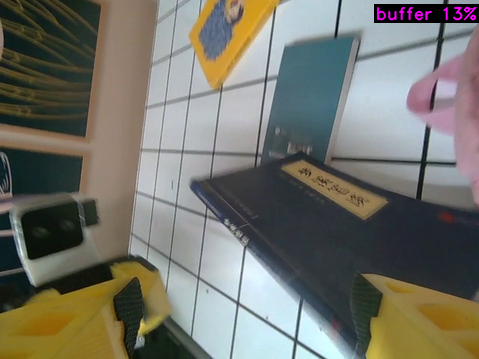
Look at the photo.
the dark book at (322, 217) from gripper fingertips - 12.8cm
